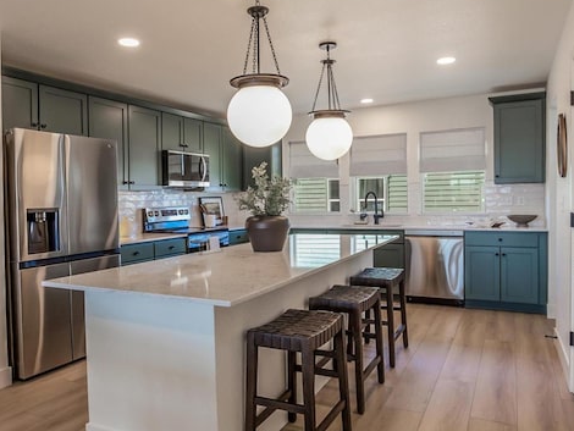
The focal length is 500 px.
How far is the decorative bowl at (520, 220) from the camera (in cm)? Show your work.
Endpoints: (506, 216), (538, 216)
Physical span: about 34.8 cm
Span in the image = 538 - 506 = 32 px
Distance from the camera = focal length * physical span / span in the image = 500 * 34.8 / 32 = 543.8 cm
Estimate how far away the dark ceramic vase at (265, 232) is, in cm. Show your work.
Endpoints: (246, 229), (289, 229)
Physical span: about 28.8 cm
Span in the image = 289 - 246 = 43 px
Distance from the camera = focal length * physical span / span in the image = 500 * 28.8 / 43 = 334.9 cm
